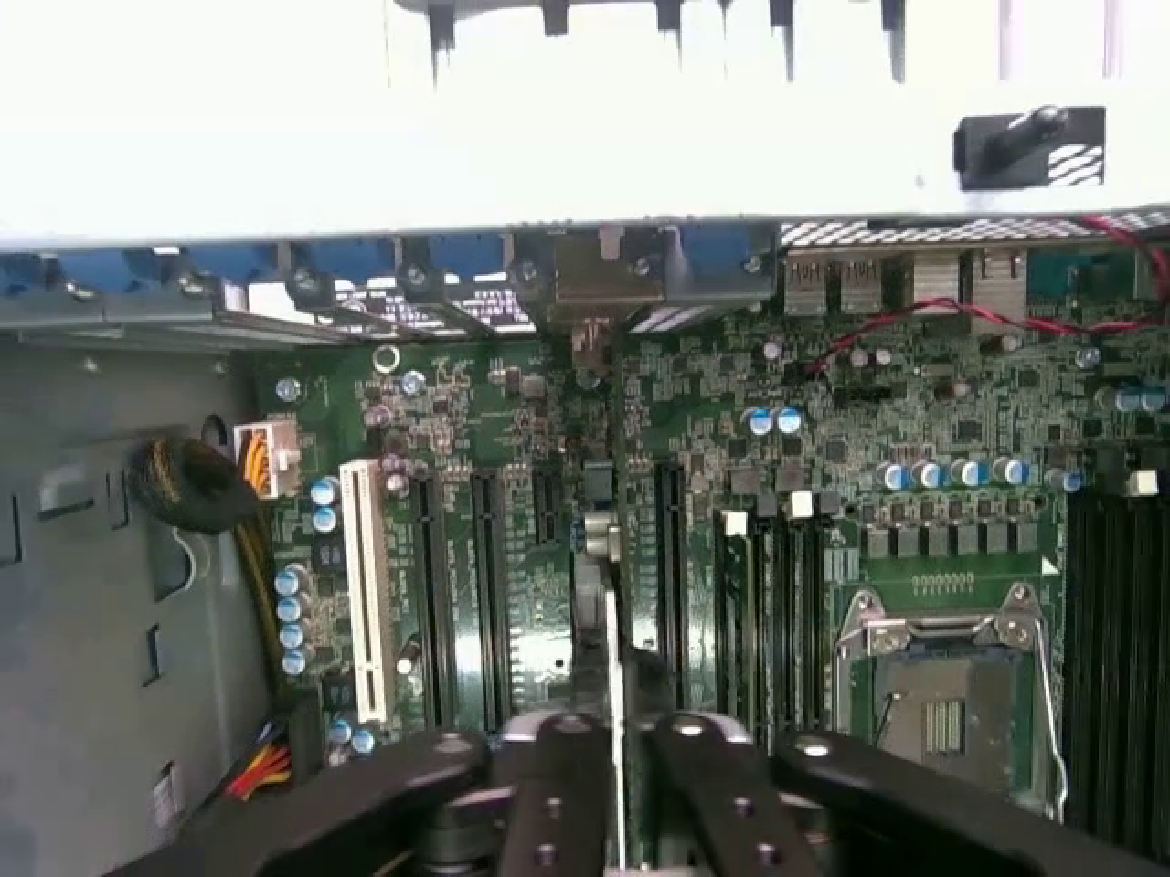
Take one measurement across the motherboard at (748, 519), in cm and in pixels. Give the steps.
Real size ≈ 26.5 cm
Endpoints: (302, 487), (1066, 543)
Apparent size = √((1066 − 302)² + (543 − 487)²) = 766 px
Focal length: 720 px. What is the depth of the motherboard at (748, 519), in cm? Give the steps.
Depth = focal length × real size / apparent size = 720 × 26.5 / 766 = 24.9 cm
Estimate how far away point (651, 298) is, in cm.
13.3
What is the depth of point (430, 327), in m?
0.20
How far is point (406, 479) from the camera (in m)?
0.24
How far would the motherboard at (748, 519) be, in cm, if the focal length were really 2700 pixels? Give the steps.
Depth = focal length × real size / apparent size = 2700 × 26.5 / 766 = 93.4 cm
